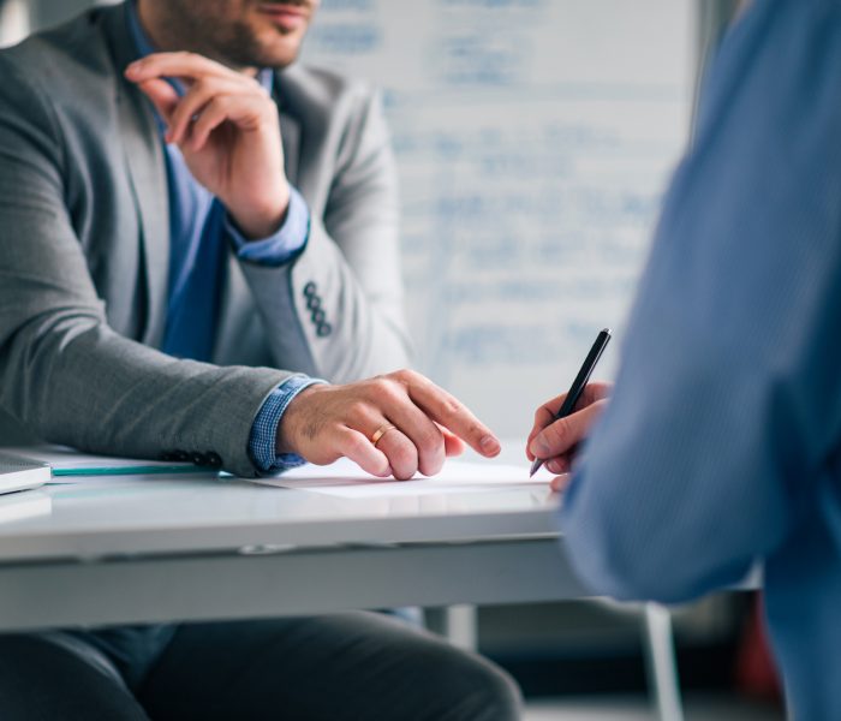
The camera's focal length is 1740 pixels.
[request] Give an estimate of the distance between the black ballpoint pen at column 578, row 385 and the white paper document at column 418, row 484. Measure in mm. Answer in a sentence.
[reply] The vector from the black ballpoint pen at column 578, row 385 to the white paper document at column 418, row 484 has a length of 154 millimetres.
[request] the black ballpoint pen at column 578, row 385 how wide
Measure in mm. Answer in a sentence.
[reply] In reality, the black ballpoint pen at column 578, row 385 is 11 millimetres wide.
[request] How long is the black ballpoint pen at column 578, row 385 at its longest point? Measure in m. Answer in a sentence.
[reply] At full length, the black ballpoint pen at column 578, row 385 measures close to 0.136 metres.
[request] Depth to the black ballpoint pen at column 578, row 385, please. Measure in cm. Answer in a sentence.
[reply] The black ballpoint pen at column 578, row 385 appears at a camera distance of 142.1 centimetres.
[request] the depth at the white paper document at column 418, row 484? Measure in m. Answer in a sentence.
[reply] From where the picture was taken, the white paper document at column 418, row 484 is about 1.405 metres away.
